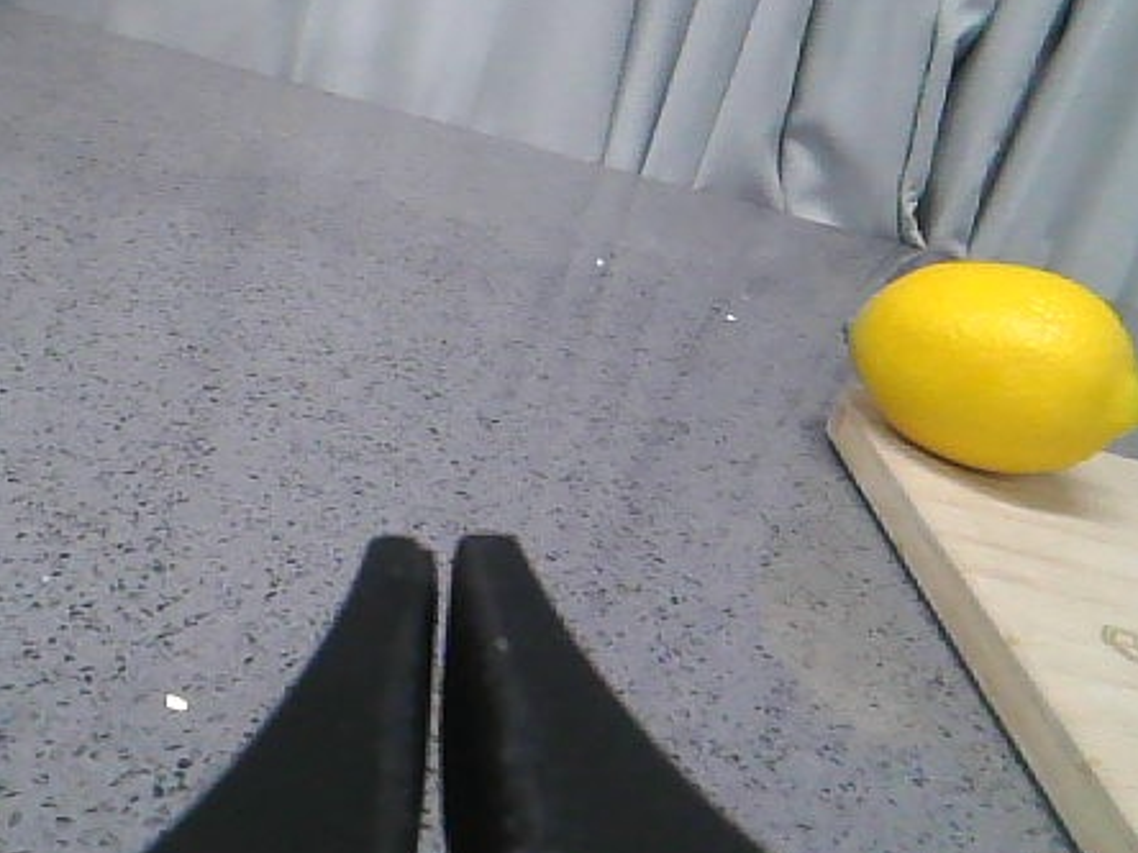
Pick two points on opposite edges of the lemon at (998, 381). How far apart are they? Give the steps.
Real size ≈ 6.6 cm
Edges: (992, 471), (1007, 264)
Size in pixels = √((1007 - 992)² + (471 - 264)²) = 208 px
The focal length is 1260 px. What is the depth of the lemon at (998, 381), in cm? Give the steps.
Depth = focal length · real size / size in pixels = 1260 · 6.6 / 208 = 40.0 cm
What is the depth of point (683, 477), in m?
0.400
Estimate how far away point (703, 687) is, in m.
0.297
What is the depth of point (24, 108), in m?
0.585
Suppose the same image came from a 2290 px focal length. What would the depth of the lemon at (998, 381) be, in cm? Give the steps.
Depth = focal length · real size / size in pixels = 2290 · 6.6 / 208 = 72.7 cm
